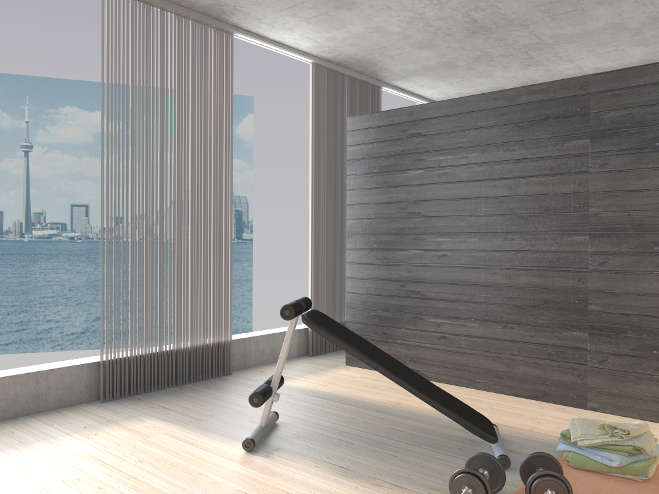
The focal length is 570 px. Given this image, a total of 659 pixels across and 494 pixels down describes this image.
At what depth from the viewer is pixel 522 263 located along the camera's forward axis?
392 centimetres

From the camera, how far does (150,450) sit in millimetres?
2898

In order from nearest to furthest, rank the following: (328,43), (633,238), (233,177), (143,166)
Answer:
(633,238), (143,166), (328,43), (233,177)

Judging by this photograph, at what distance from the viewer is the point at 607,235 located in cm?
357

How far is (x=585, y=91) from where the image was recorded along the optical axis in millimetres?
3649

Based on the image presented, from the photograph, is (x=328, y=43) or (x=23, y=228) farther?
(x=23, y=228)

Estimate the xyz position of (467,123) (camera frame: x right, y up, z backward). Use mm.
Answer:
(1012, 903, -4184)

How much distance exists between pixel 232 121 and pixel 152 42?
83 centimetres

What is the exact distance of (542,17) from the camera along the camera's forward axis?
4284 mm

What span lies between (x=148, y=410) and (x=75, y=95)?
31.5 m

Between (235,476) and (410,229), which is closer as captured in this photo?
(235,476)

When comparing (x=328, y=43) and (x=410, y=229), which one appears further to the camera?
(x=328, y=43)

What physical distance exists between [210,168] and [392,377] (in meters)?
2.35

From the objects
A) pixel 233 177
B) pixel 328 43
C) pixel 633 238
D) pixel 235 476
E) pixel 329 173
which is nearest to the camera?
pixel 235 476

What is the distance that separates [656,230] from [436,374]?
1.83 m

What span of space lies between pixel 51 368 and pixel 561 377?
3269 mm

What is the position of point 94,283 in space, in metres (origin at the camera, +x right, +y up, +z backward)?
(-12.88, -2.03, -31.33)

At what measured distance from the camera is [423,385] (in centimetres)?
294

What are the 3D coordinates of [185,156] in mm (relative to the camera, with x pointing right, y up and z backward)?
(-1066, 667, -4211)

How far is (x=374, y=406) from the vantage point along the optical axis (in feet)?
12.2

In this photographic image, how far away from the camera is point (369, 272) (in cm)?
477

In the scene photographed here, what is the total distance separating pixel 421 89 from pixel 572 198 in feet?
9.99

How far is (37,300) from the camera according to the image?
3037 centimetres
